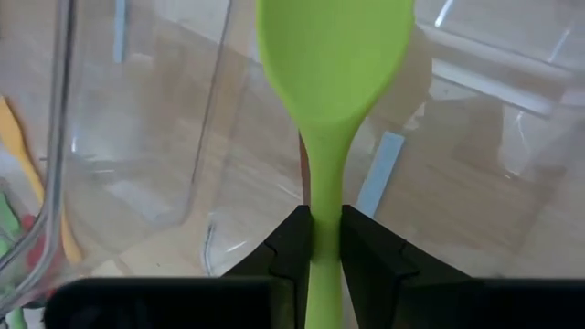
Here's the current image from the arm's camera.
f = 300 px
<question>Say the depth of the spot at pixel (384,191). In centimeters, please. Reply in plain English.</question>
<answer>From where the picture was taken, the spot at pixel (384,191) is about 14.1 centimeters away.</answer>
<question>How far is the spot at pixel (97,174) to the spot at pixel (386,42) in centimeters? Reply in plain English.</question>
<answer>Straight-line distance, the spot at pixel (97,174) to the spot at pixel (386,42): 27.0 centimeters.</answer>
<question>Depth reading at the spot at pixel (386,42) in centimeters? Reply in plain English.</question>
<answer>From the viewpoint of this photo, the spot at pixel (386,42) is 8.5 centimeters away.</answer>
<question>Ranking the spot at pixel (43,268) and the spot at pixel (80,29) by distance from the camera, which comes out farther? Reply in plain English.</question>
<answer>Comparing the spot at pixel (43,268) with the spot at pixel (80,29), the object at greater depth is the spot at pixel (43,268).</answer>
